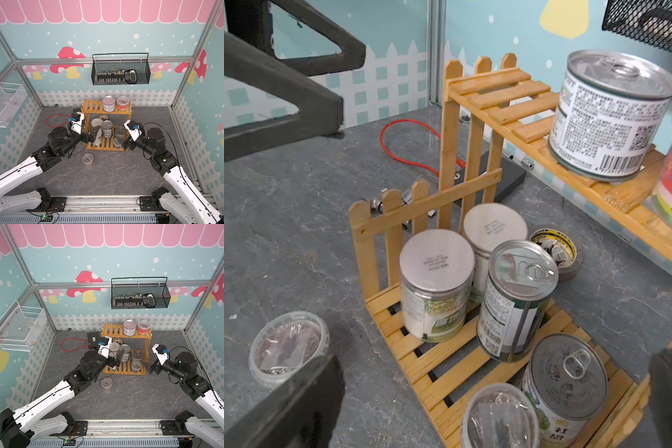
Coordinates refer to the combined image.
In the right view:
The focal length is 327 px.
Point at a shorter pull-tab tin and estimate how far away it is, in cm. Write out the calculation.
Pixel: (565, 386)
Edge pixels: (531, 400), (607, 376)
Size in the image = sqrt((607 - 531)^2 + (400 - 376)^2) = 80 px
True size: about 7.9 cm
Depth = focal length * true size / size in the image = 327 * 7.9 / 80 = 32.3 cm
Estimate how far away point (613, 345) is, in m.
0.458
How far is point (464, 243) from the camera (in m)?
0.390
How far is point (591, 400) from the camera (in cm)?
30.1
